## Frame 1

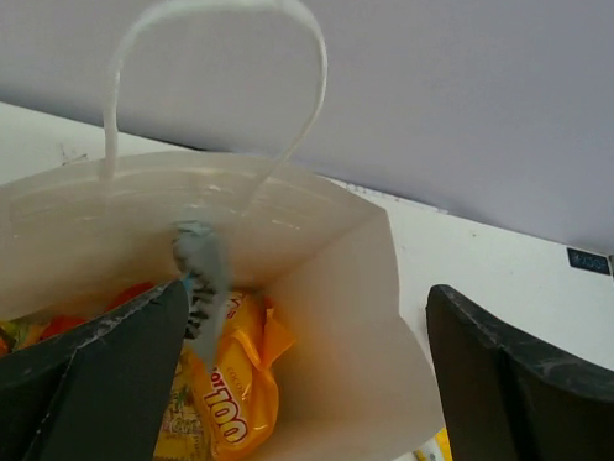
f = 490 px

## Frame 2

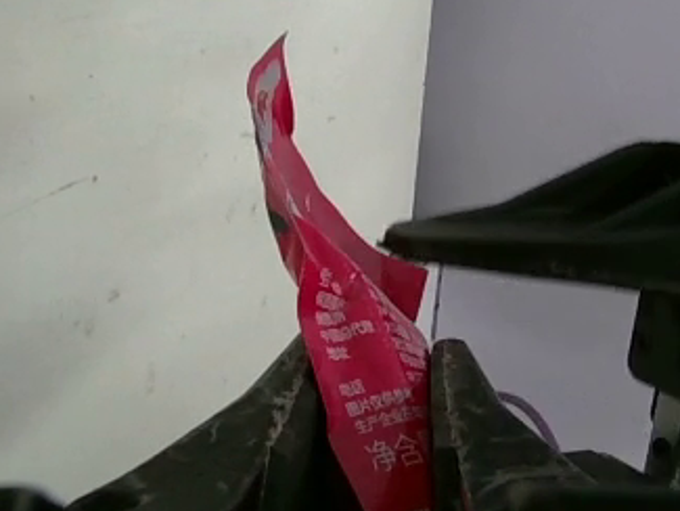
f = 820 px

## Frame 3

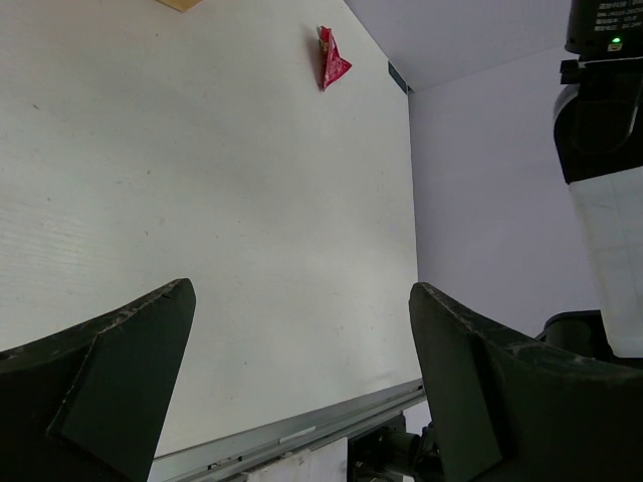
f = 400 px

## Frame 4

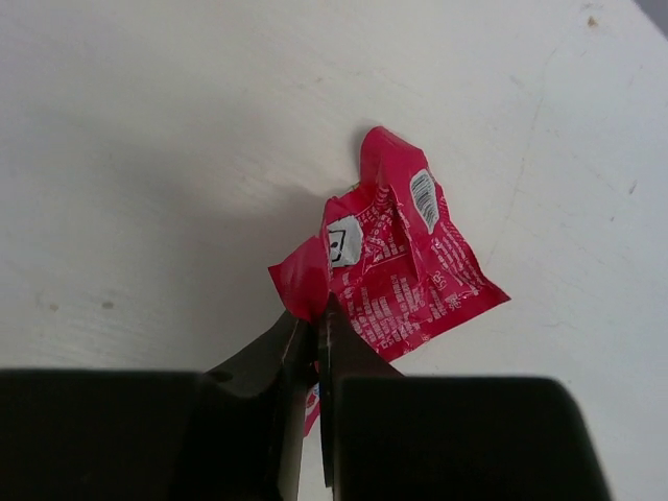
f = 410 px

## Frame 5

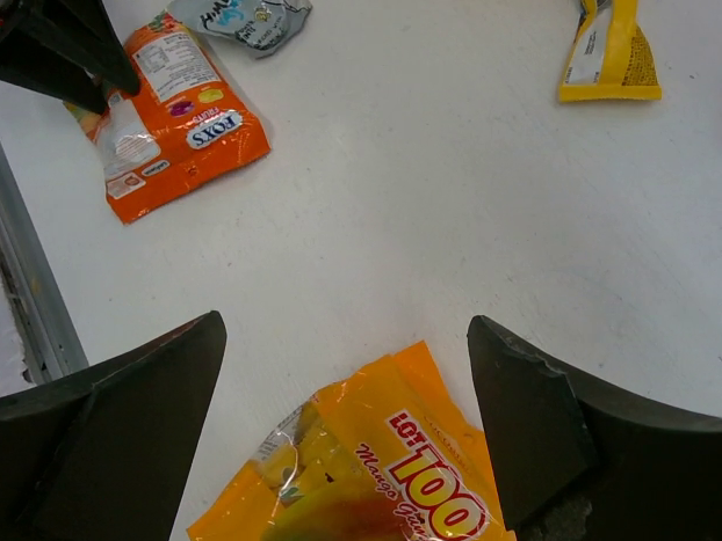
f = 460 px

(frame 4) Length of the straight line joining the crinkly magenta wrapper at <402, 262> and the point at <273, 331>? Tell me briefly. Straight line: 0.06 m.
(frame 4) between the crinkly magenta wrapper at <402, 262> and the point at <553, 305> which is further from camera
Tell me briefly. I'd go with the point at <553, 305>.
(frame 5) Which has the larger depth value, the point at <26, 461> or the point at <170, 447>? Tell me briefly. The point at <170, 447> sits farther back.
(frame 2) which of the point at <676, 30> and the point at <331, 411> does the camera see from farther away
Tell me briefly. The point at <676, 30> is the more distant one.
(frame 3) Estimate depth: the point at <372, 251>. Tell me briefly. Around 0.70 m.
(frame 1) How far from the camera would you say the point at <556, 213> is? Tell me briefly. Maybe 0.67 m.
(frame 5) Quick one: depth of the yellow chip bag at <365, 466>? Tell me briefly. Around 0.24 m.
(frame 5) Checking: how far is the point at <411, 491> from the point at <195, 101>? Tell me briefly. Somewhere around 0.31 m.
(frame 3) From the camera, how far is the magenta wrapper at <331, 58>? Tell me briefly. It's about 0.62 m away.
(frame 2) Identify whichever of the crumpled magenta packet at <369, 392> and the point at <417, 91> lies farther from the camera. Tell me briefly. The more distant is the point at <417, 91>.
